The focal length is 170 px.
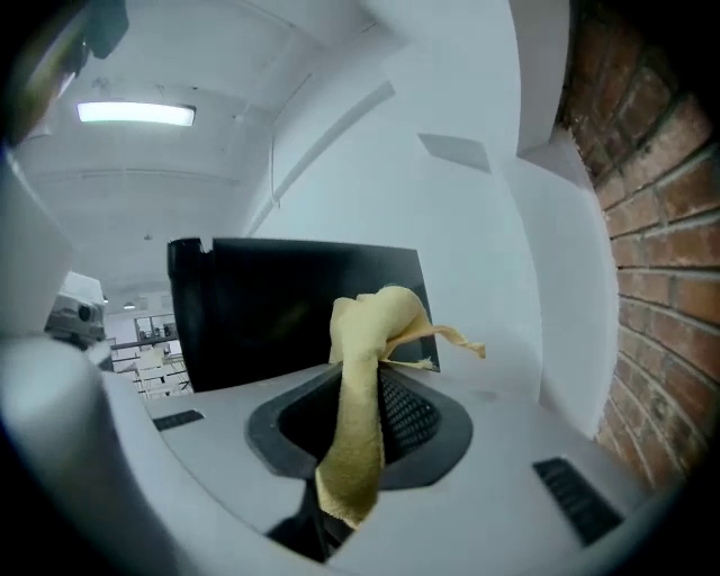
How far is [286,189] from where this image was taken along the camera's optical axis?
4.162 ft

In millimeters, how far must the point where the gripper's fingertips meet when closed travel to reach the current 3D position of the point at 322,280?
101

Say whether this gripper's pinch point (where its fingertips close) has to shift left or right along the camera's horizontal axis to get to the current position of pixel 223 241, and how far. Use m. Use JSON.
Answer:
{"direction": "left", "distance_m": 0.113}

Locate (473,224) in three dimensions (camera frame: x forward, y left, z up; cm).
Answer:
(49.0, -36.7, 19.7)

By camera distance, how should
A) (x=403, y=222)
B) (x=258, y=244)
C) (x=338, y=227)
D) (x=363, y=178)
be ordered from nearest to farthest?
1. (x=258, y=244)
2. (x=403, y=222)
3. (x=363, y=178)
4. (x=338, y=227)

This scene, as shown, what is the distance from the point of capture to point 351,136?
790mm

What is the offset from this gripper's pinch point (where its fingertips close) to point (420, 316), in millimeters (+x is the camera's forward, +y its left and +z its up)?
(24, -53, 27)

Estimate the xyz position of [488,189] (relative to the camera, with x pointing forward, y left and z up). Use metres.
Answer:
(0.442, -0.417, 0.311)

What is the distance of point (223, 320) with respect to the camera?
0.367 ft

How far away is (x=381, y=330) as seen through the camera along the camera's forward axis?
0.108 meters

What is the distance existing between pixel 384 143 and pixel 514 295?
828 millimetres

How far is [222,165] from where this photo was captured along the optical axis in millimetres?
1877

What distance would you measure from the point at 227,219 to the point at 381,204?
11.988 ft

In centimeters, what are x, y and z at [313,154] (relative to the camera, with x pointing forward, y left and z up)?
(98.1, 33.7, 88.7)

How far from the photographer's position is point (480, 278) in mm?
486

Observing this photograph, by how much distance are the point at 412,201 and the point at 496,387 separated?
2.494 ft

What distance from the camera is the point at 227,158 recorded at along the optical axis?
177.6 centimetres

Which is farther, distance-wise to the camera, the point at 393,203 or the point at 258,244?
the point at 393,203

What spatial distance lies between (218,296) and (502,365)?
712mm

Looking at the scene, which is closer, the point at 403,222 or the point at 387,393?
the point at 387,393

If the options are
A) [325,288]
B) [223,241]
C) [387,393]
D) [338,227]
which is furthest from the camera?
[338,227]

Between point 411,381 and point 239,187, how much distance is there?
357.1cm

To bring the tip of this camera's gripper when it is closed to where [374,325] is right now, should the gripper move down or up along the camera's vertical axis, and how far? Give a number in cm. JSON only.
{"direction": "up", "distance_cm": 2.6}

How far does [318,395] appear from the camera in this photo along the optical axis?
0.241 feet

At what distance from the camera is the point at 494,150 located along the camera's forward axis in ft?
1.023

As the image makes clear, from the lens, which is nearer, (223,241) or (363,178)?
(223,241)

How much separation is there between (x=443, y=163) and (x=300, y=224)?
0.960 m
